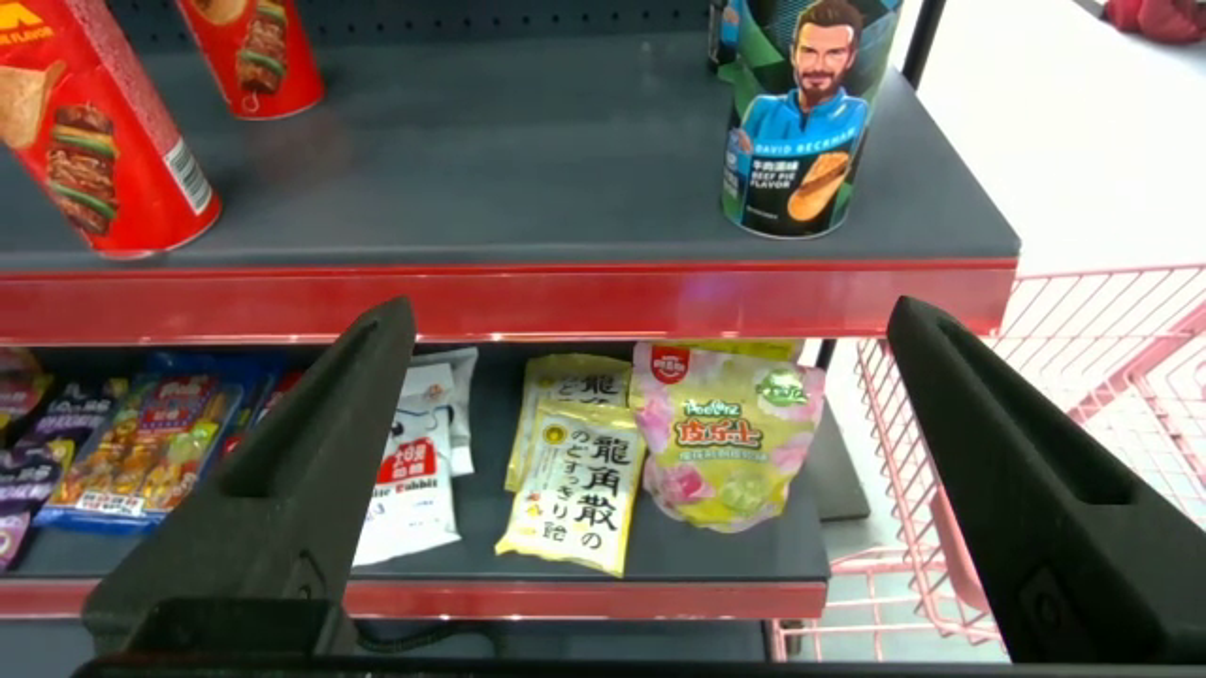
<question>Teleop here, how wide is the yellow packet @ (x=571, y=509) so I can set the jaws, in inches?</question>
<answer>4.7 in</answer>
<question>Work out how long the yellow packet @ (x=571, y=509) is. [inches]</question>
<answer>7.2 in</answer>
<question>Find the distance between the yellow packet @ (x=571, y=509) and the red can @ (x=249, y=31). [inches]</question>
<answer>20.1 in</answer>
